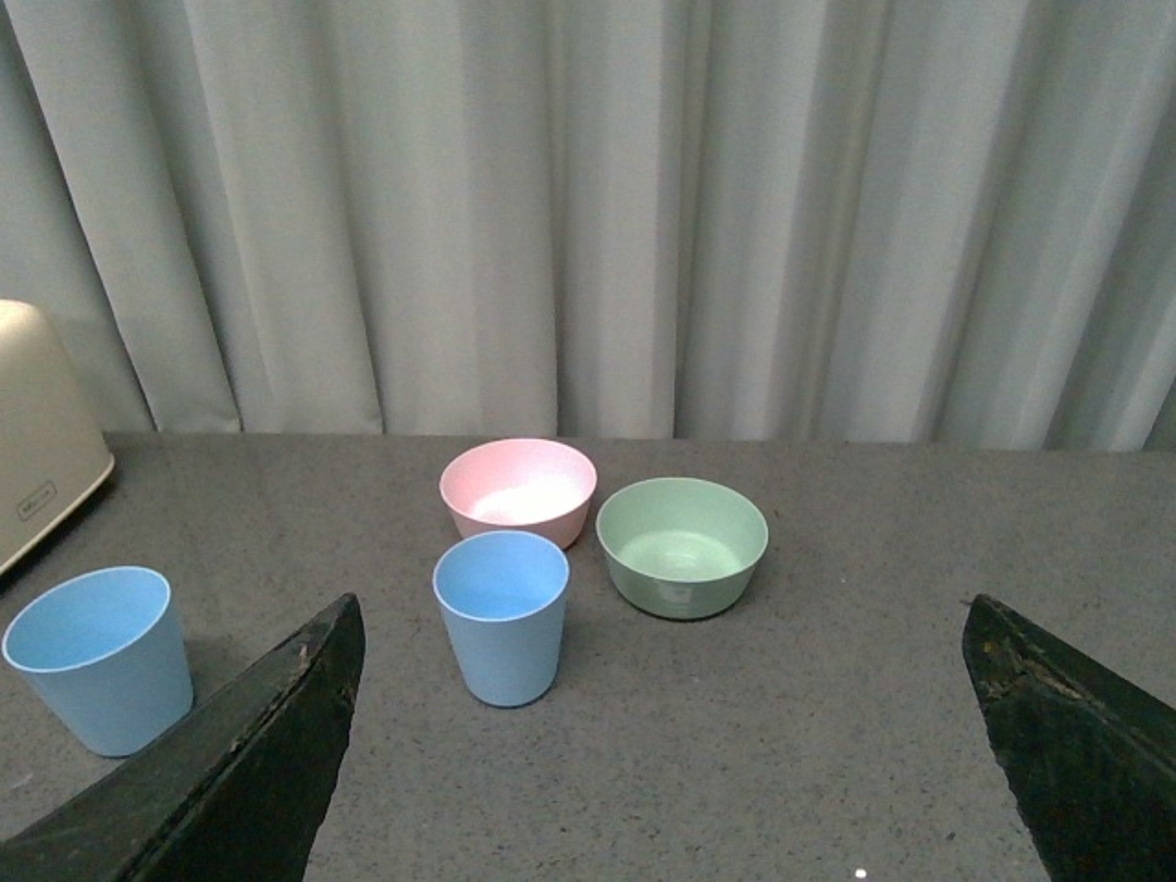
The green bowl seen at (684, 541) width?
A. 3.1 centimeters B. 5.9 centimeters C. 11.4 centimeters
C
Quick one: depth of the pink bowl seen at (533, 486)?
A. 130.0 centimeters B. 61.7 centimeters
B
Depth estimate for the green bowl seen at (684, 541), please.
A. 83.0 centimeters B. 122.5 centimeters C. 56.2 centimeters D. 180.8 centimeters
C
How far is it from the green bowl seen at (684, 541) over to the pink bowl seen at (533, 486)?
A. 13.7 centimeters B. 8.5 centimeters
A
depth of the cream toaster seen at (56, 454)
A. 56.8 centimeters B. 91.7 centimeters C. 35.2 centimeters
A
